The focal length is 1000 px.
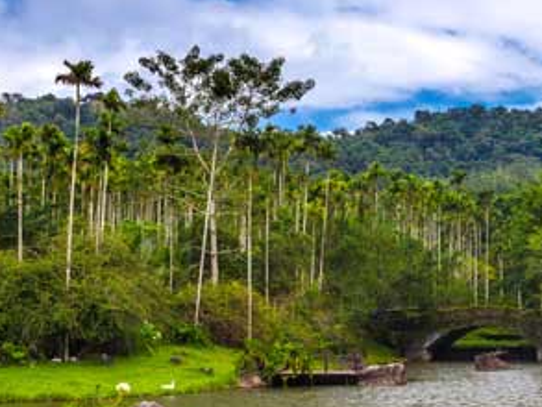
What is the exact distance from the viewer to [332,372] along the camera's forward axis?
215 ft

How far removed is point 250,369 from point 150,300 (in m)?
8.02

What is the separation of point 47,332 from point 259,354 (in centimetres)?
1351

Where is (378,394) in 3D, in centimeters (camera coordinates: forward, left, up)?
(5701, -611, -1091)

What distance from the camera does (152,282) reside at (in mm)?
68396

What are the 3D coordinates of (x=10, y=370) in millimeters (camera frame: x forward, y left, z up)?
(56834, 14722, -9455)

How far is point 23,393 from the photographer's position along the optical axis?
51.9 meters

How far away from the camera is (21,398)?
5149 centimetres

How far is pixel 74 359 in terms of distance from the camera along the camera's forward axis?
61606 millimetres

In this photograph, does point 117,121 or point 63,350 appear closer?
point 63,350

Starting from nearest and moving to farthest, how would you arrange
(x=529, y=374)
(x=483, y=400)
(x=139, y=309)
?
(x=483, y=400)
(x=139, y=309)
(x=529, y=374)

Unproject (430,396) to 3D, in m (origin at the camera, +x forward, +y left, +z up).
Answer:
(55.97, -8.90, -10.82)

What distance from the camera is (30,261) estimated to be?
62.8 metres

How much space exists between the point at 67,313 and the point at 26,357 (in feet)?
11.5

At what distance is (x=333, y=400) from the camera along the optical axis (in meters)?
53.5

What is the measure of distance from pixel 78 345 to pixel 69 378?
7900 mm

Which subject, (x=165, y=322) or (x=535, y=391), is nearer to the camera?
(x=535, y=391)

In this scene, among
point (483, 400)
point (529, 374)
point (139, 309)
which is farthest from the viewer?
point (529, 374)

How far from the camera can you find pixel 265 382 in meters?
63.4

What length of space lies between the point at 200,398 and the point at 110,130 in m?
27.0

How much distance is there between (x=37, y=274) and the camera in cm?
6184

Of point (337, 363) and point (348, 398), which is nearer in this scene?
point (348, 398)

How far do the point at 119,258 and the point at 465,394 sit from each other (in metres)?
23.8
